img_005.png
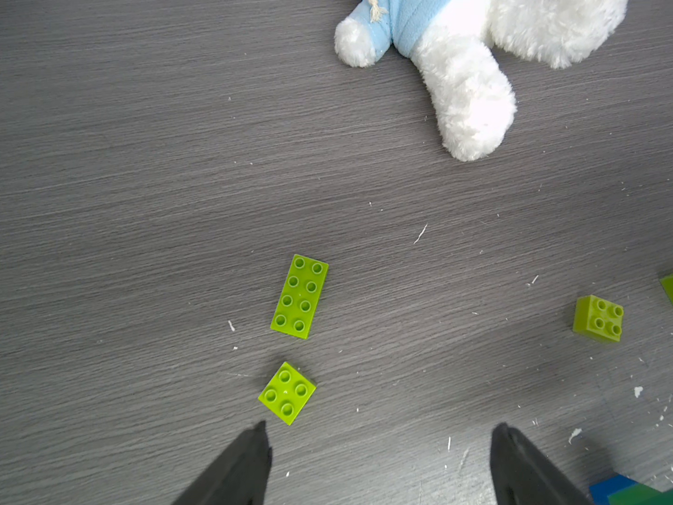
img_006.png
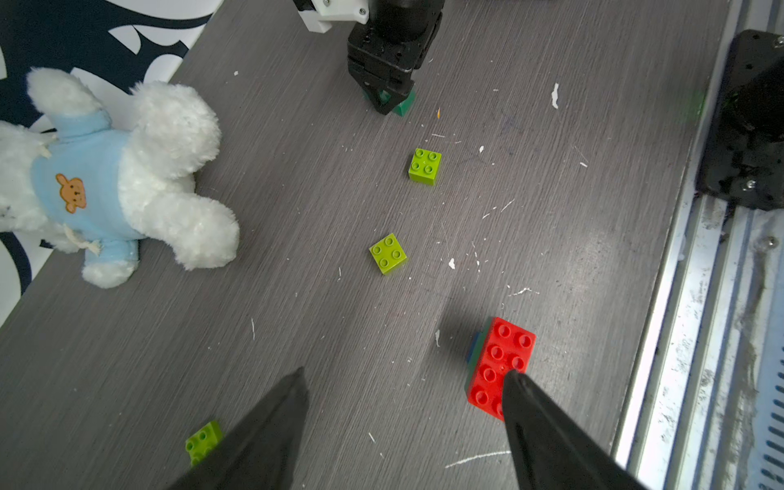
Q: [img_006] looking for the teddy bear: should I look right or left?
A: left
